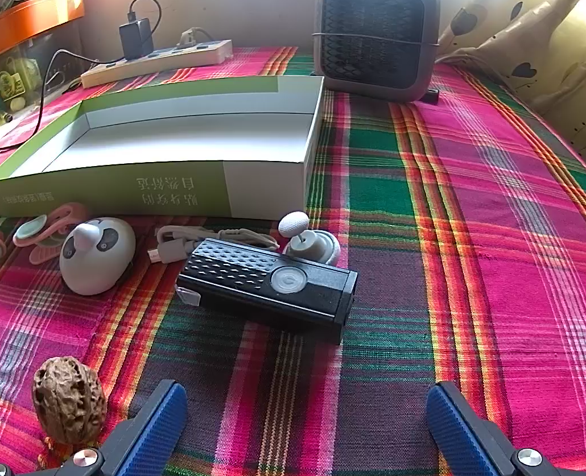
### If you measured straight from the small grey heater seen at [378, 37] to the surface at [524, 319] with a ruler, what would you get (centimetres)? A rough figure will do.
~27 cm

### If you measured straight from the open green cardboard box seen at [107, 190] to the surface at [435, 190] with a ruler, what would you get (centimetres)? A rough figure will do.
~20 cm

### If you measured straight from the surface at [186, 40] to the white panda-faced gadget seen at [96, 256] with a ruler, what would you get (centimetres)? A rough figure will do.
~47 cm

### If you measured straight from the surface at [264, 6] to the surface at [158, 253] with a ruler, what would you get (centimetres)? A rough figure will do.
~58 cm

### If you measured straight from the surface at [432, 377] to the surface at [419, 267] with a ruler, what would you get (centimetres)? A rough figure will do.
~6 cm

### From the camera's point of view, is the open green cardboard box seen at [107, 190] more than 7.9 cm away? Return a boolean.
True

